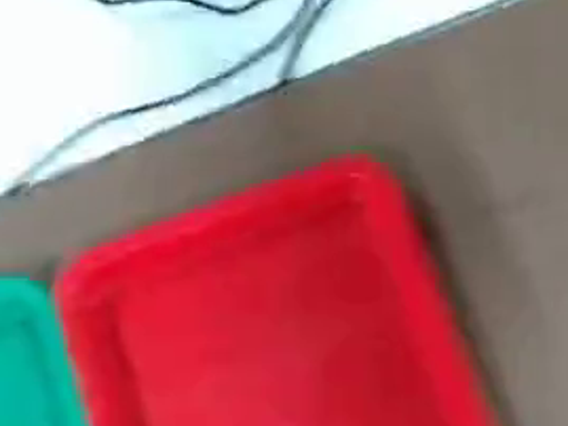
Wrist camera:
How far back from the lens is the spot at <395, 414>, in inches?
22.9 inches
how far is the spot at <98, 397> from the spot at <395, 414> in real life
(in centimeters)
21.4 centimeters
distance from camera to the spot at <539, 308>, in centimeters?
59.3 centimeters
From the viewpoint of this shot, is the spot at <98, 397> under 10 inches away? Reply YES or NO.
NO
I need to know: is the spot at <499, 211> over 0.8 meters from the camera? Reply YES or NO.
NO
